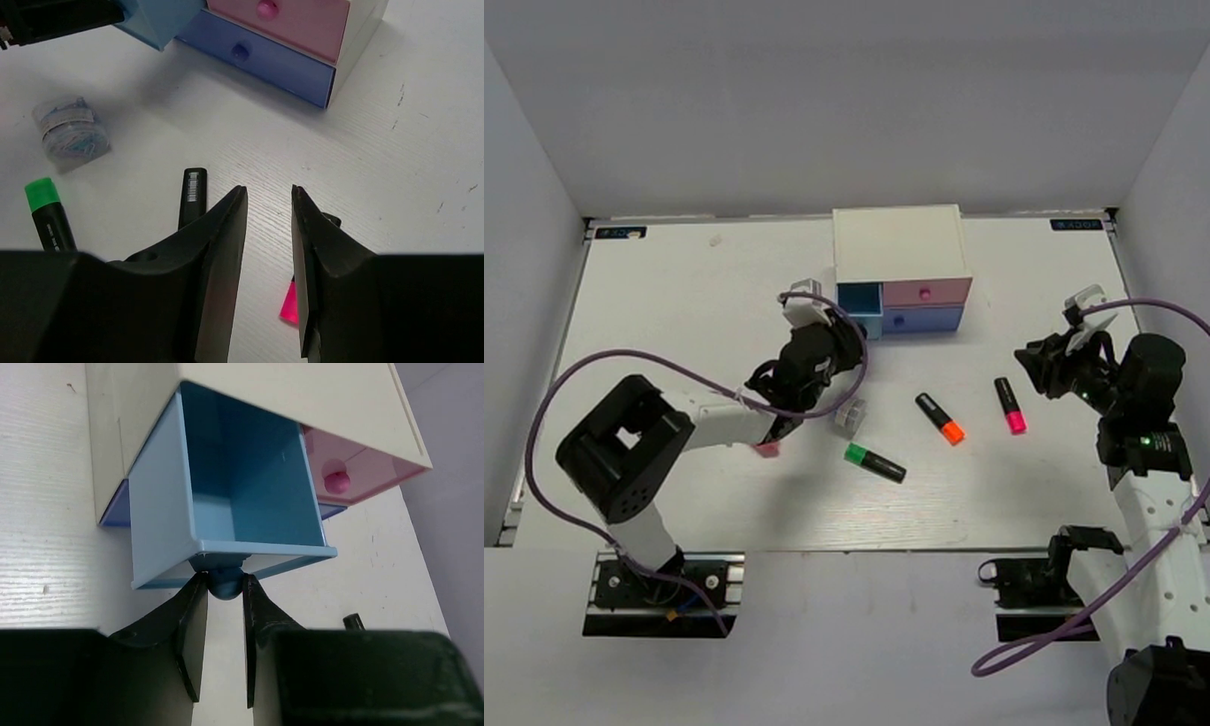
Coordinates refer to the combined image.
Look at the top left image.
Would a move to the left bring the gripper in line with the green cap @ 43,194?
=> Yes.
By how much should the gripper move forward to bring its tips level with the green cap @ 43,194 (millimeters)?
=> 106 mm along the approach axis.
